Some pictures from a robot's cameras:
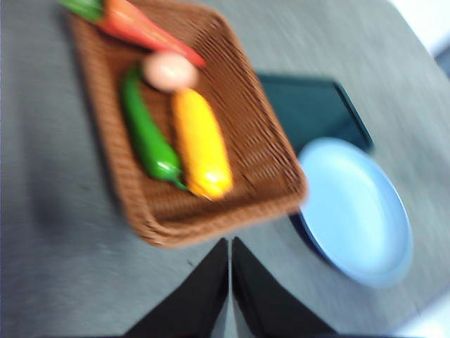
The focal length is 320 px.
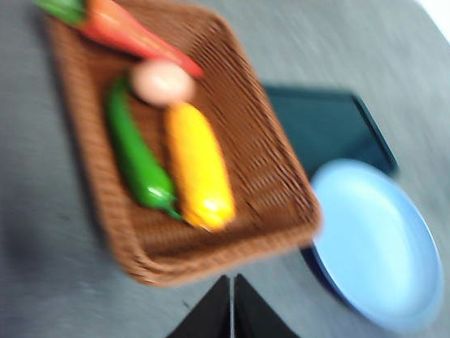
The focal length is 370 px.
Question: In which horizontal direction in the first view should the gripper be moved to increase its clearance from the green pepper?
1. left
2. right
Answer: 2

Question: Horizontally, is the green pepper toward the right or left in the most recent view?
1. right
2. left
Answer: 2

